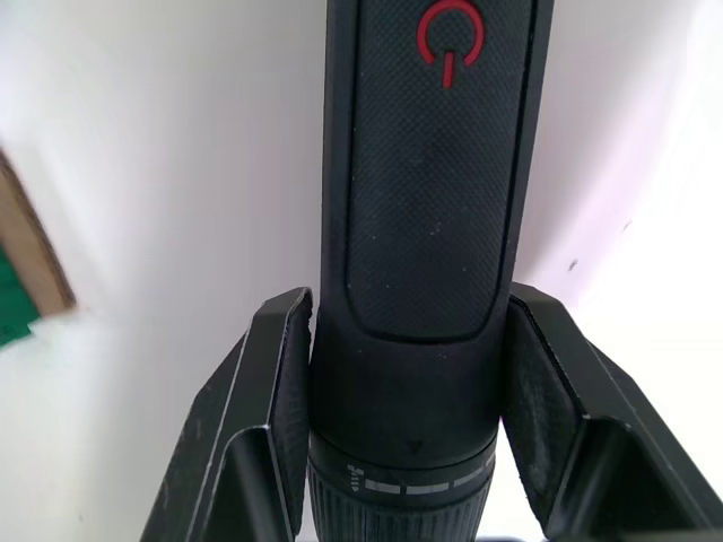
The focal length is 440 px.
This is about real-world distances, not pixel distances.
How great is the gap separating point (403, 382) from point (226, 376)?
0.093 feet

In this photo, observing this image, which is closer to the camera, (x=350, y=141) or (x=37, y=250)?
(x=350, y=141)

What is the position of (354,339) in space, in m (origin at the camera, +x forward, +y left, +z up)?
(0.075, 0.001, -0.012)

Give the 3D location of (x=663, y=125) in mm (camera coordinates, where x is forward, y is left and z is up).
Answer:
(94, -66, 31)

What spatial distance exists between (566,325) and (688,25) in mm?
69

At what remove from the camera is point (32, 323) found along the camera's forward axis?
0.417 feet

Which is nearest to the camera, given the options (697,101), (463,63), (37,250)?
(463,63)

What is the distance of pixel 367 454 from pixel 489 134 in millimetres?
56

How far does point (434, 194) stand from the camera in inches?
2.64

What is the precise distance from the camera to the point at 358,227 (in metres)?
0.07

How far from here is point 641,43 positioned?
0.292 ft

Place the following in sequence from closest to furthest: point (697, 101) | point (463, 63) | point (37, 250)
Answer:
point (463, 63) < point (697, 101) < point (37, 250)

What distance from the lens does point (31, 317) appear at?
12.6 cm

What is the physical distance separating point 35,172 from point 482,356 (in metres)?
0.12

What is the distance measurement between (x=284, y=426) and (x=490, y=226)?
4.4cm

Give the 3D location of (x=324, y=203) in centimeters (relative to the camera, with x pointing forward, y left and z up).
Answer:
(7.3, 0.6, 1.1)

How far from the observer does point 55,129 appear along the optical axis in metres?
0.11

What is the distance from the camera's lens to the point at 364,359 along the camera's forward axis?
0.245ft

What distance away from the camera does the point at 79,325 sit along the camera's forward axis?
12.6 cm

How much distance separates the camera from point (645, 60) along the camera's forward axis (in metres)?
0.09

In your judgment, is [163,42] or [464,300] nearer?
[464,300]

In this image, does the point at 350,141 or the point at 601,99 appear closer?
the point at 350,141
